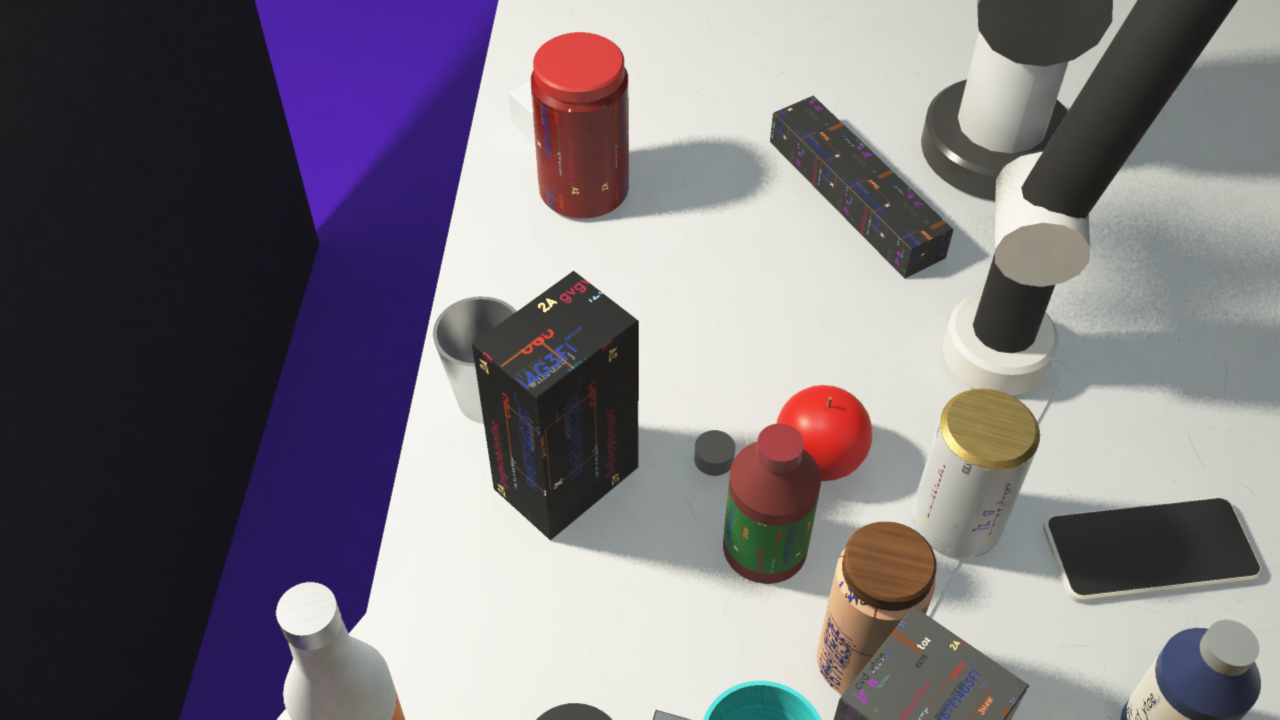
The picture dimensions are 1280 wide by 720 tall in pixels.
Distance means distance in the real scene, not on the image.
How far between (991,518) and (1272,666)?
0.22m

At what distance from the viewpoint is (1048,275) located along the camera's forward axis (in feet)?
3.16

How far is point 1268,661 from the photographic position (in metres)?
0.93

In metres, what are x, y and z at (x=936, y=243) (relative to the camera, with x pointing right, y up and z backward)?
(0.247, 0.097, -1.133)

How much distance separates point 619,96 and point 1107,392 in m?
0.45

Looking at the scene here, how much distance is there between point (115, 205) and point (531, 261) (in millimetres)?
466

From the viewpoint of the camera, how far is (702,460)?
3.316 feet

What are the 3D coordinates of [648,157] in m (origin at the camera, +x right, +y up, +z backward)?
(0.008, 0.184, -1.236)

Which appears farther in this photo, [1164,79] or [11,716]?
[11,716]

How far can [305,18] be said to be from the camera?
239.1 cm

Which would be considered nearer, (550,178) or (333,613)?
(333,613)

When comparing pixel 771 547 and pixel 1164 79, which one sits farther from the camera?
pixel 771 547

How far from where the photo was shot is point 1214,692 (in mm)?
809

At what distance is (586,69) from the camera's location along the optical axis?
3.565ft

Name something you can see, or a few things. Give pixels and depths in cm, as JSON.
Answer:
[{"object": "box", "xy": [860, 186], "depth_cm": 116.2}]

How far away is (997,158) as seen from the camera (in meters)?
1.19

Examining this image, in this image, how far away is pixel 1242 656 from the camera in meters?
0.80

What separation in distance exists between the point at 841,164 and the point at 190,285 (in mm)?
783
